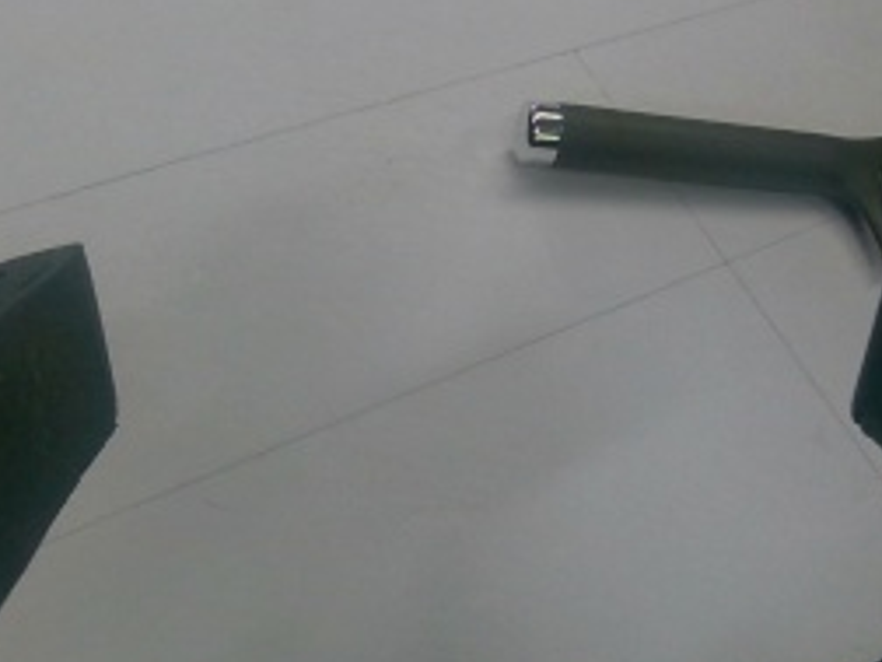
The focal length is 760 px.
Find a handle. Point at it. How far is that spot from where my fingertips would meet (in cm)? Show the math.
Where the fingertips would meet: at (467, 310), depth ≈ 10.8 cm
Handle: at (600, 141), depth ≈ 22.5 cm
Forward = object depth - fingertip depth = 22.5 - 10.8 = 11.7 cm
Right of the fingertips ≈ 4.4 cm
Down from the fingertips ≈ -5.5 cm
Straight-line distance = sqrt(forward^2 + right^2 + down^2) = sqrt(11.7^2 + 4.4^2 + (-5.5)^2) = 13.7 cm
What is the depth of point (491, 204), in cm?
23.0
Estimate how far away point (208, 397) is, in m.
0.193
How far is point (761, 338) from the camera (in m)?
0.219
